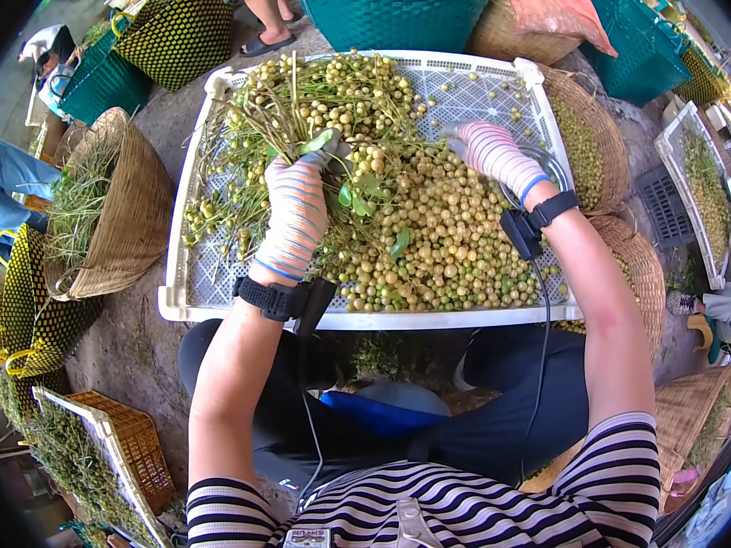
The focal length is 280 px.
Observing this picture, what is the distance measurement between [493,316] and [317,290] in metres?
0.288

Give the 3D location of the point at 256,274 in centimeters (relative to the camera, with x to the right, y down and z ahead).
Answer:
(-10.5, 0.0, 25.7)

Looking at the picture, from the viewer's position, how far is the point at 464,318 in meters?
0.425

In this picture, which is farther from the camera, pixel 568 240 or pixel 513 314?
pixel 513 314

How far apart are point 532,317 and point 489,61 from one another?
591mm

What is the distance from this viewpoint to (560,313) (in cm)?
41.0

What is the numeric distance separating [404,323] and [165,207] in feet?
2.570

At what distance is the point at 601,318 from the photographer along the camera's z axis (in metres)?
0.218

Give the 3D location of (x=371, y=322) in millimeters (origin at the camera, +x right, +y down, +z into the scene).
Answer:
(10, 74, 429)

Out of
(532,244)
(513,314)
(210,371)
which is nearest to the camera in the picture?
(210,371)

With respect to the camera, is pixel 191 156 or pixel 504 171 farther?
pixel 191 156

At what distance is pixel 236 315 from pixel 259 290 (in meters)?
0.036

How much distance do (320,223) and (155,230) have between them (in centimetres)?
69.8

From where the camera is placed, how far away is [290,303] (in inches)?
10.58

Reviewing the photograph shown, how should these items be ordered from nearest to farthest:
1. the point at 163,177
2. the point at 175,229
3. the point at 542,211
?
the point at 542,211, the point at 175,229, the point at 163,177

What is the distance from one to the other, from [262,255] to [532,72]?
0.706m

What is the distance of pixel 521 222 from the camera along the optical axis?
0.302 metres

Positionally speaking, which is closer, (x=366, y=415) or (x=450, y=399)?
(x=366, y=415)

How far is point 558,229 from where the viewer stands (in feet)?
0.868

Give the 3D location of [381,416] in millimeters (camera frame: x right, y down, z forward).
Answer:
(29, 285, 511)

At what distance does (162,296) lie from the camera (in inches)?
16.98

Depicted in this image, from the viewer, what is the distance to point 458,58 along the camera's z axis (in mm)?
490

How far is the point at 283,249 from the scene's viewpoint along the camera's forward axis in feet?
0.837
